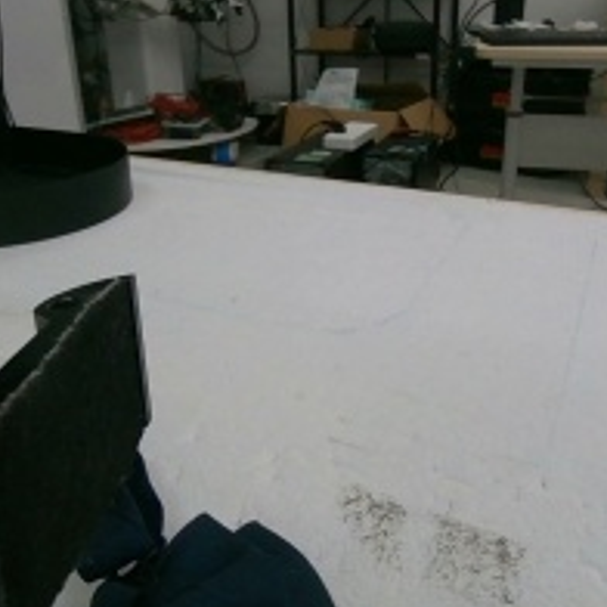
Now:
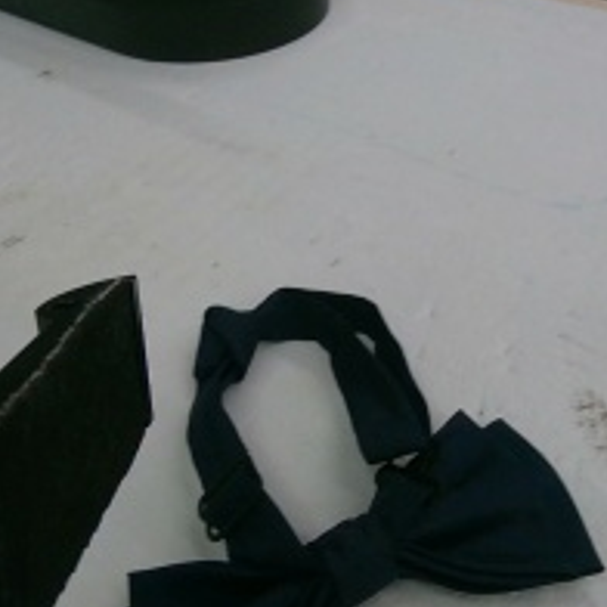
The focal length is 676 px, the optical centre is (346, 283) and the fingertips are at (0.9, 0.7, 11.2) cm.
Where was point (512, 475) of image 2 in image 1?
[263, 575]
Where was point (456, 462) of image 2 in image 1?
[194, 567]
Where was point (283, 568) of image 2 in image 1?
out of view
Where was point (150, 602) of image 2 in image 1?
out of view
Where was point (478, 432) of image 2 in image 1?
[229, 537]
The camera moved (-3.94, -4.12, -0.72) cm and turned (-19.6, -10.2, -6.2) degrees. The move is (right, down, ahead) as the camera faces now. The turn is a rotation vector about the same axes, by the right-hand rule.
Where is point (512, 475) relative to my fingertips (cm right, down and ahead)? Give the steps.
Match in image 1: (263, 575)
Lens distortion: small
Corrected for the turn = (263, 575) rotated by (19.6, 10.2, 6.2) degrees = (370, 323)
Parallax in y = 323 − 475 = -152 px
Pixels from centre = 323 − 283 = 40 px
Depth = (focal length × move down − pixels from centre × move ahead) / parallax = (676 × (-4.12) − 40 × (-0.72)) / (-152) = (-2785.12 − (-28.8)) / (-152) = -2756.32 / (-152) = 18.1 cm
Right of the camera = (x − centre x) × depth / focal length = (512 − 346) × 18.1 / 676 = 4.4 cm
Down from the camera = (y − centre y) × depth / focal length = (475 − 283) × 18.1 / 676 = 5.1 cm
Offset = (right, down, depth) − fingertips = (4.4, 5.1, 18.1) − (0.9, 0.7, 11.2) = (3.5, 4.4, 6.9) cm
Would the fingertips close on that exact spot? no
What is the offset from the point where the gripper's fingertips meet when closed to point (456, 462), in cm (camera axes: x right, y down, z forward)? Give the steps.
Match in image 1: (194, 567)
Lens distortion: small
Corrected for the turn = (194, 567) rotated by (19.6, 10.2, 6.2) degrees = (309, 307)
Parallax in y = 307 − 462 = -155 px
Pixels from centre = 307 − 283 = 24 px
Depth = (focal length × move down − pixels from centre × move ahead) / parallax = (676 × (-4.12) − 24 × (-0.72)) / (-155) = (-2785.12 − (-17.28)) / (-155) = -2767.84 / (-155) = 17.9 cm
Right of the camera = (x − centre x) × depth / focal length = (456 − 346) × 17.9 / 676 = 2.9 cm
Down from the camera = (y − centre y) × depth / focal length = (462 − 283) × 17.9 / 676 = 4.7 cm
Offset = (right, down, depth) − fingertips = (2.9, 4.7, 17.9) − (0.9, 0.7, 11.2) = (2.0, 4.0, 6.7) cm
Would the fingertips close on that exact spot? no
